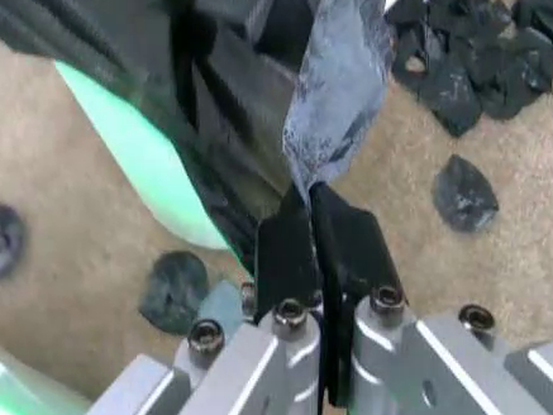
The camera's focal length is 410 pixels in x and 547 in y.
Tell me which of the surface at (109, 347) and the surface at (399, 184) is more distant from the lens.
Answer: The surface at (399, 184).
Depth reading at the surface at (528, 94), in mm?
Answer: 475 mm from the camera.
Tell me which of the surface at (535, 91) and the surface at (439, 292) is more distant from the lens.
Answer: It's the surface at (535, 91).
